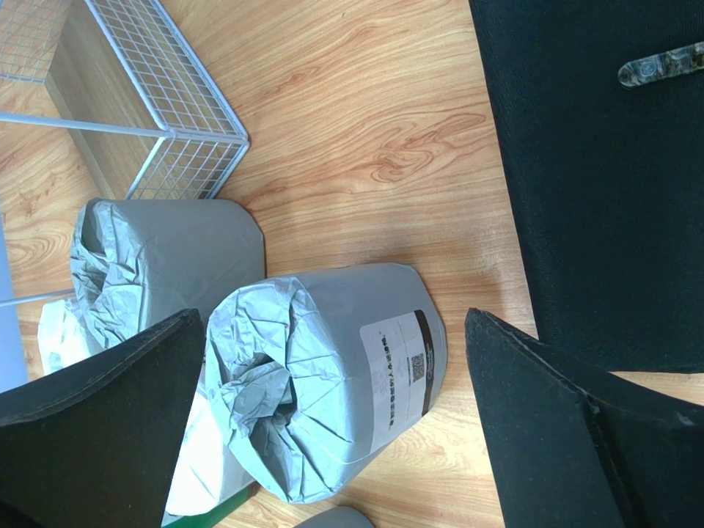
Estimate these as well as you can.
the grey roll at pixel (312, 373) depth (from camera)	22.1 cm
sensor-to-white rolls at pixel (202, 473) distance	27.8 cm
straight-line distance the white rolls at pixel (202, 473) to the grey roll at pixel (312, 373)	11.7 cm
